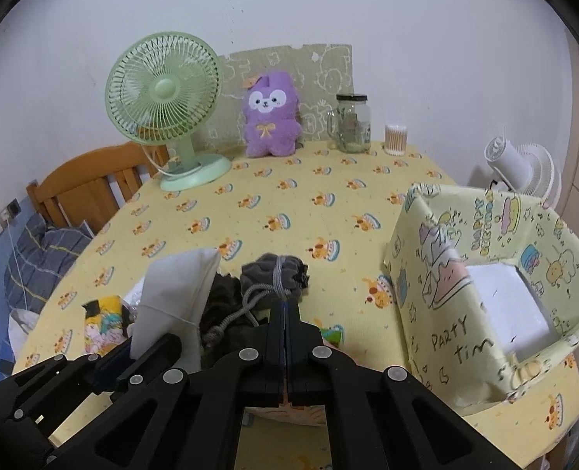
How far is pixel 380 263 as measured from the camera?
0.241 meters

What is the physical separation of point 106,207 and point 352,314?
0.948 m

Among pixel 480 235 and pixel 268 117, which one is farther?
pixel 268 117

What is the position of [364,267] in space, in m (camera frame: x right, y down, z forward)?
(0.078, 0.033, 0.240)

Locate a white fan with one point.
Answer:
[521, 169]

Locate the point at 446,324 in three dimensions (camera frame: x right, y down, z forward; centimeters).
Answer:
(8.2, 4.5, 9.8)

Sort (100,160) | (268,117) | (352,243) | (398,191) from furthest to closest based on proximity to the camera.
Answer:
(100,160) → (268,117) → (398,191) → (352,243)

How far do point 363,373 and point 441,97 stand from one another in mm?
745

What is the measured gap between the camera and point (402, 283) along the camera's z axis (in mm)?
176

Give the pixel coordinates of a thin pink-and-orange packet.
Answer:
(284, 410)

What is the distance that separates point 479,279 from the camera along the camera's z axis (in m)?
0.187

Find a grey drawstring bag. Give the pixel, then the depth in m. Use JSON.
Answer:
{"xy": [276, 278], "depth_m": 0.192}

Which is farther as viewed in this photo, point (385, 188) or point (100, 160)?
point (100, 160)

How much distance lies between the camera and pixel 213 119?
1.946 feet

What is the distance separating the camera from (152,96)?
0.296 m

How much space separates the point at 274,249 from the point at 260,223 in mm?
61

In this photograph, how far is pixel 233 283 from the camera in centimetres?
20.0

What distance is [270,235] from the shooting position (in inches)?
11.72

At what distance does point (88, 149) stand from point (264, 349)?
37.54 inches

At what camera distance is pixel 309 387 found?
0.063 metres
